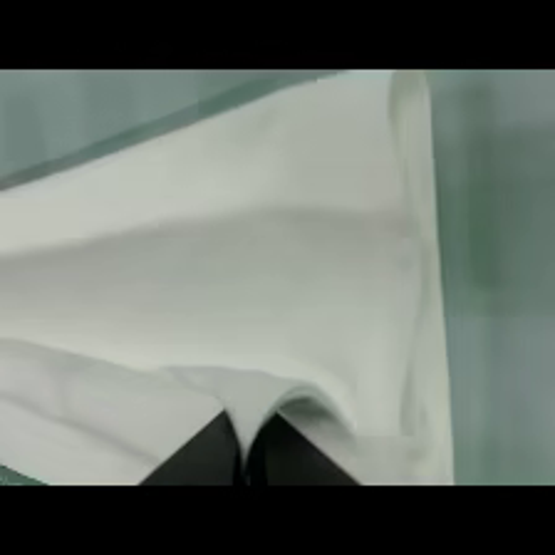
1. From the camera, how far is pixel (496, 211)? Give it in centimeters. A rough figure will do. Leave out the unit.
17
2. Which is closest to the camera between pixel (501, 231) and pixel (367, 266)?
pixel (501, 231)
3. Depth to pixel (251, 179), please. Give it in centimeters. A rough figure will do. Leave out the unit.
22
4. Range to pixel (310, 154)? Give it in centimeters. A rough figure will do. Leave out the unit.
21
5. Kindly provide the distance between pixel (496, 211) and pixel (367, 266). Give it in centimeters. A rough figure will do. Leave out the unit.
5
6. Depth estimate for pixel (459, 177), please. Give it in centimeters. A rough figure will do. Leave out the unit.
18
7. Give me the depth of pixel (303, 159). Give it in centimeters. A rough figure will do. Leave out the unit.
21
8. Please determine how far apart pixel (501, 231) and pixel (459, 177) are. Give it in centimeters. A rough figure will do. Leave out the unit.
2
